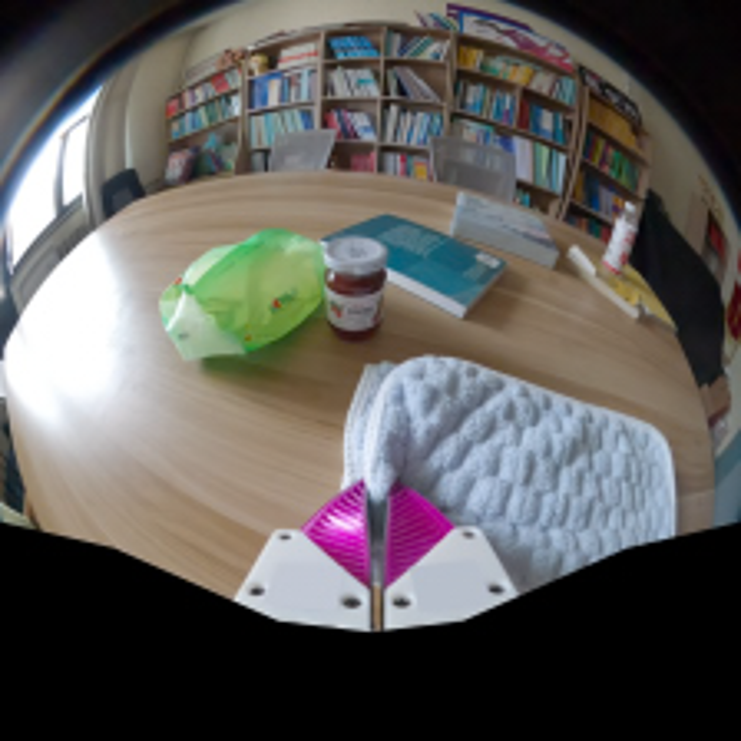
The green bag vs the teal book at (444, 272), which is nearer the lens?
Answer:
Closer: the green bag
From this photo, how wide is the small jar at (355, 266) (millimetres)? A rough figure will do.
Answer:
Around 50mm, I'd say.
From the image, estimate how long the small jar at (355, 266) really is. (in millimetres) A rough figure will do.
Answer:
Estimated 95mm.
